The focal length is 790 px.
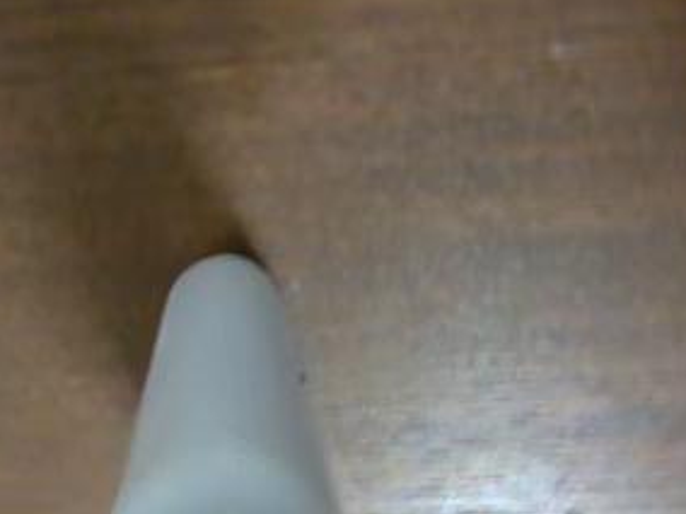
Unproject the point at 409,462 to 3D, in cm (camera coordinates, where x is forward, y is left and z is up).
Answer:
(18.0, -1.4, -4.6)

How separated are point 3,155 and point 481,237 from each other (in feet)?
0.326

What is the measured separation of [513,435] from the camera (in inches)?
7.14

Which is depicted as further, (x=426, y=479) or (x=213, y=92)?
(x=426, y=479)

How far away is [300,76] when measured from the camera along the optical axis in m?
0.156

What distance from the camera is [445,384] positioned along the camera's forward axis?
176 mm

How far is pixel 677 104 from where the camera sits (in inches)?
6.61

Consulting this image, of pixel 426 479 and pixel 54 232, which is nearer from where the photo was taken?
pixel 54 232

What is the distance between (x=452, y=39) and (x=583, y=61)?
0.026m

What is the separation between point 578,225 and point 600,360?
0.101 feet

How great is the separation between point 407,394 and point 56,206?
0.085 meters

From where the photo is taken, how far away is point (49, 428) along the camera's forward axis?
166 millimetres

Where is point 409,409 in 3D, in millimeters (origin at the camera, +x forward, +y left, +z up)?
(176, -14, -34)

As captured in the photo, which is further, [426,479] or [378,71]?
[426,479]

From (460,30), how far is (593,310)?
6.5 centimetres

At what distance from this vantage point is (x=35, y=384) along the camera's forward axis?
0.535 feet

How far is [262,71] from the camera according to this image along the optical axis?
0.507ft

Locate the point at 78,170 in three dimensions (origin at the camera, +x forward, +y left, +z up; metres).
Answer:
(0.154, 0.054, 0.018)

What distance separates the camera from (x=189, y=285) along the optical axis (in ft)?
0.497

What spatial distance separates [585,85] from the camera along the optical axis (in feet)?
0.540

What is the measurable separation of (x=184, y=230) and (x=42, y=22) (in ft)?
0.162
